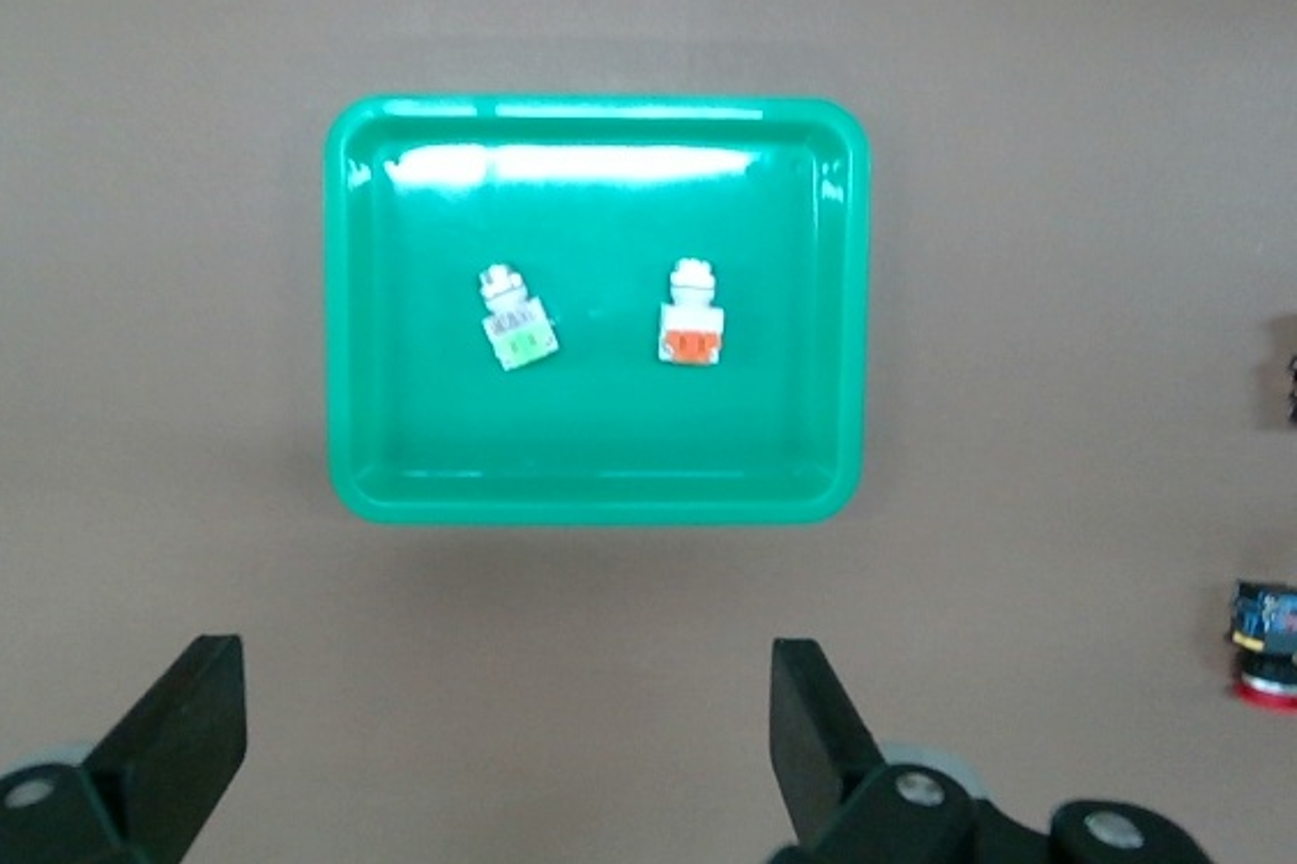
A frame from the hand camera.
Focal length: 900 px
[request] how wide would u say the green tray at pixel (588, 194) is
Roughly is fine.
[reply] 0.33 m
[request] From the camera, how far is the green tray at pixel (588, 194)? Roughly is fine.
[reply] 0.57 m
